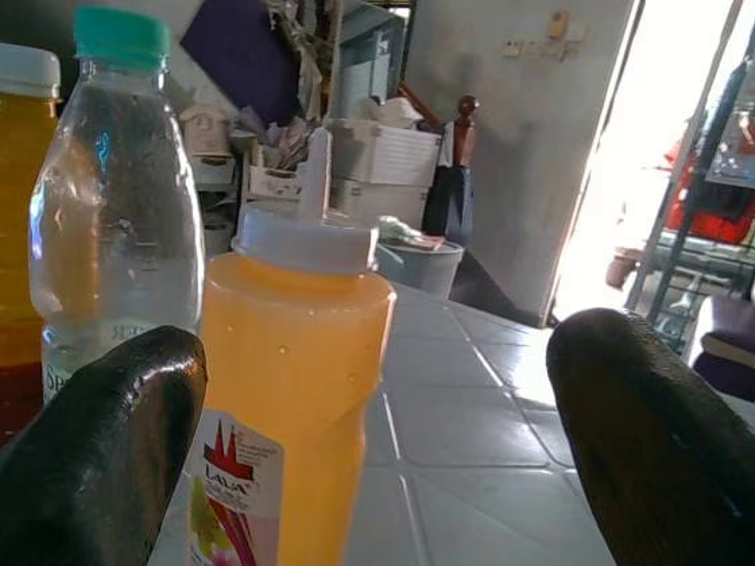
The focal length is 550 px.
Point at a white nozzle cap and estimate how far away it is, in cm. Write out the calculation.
Position in the image: (12, 68)
Edges: (16, 93), (22, 46)
Size in the image = √((22 − 16)² + (93 − 46)²) = 47 px
Real size ≈ 1.9 cm
Distance from the camera = focal length × real size / size in the image = 550 × 1.9 / 47 = 22.2 cm
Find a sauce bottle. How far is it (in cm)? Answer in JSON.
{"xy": [3, 147], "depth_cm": 23.9}
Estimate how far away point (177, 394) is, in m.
0.086
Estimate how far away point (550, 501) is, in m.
0.317
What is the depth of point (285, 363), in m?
0.134
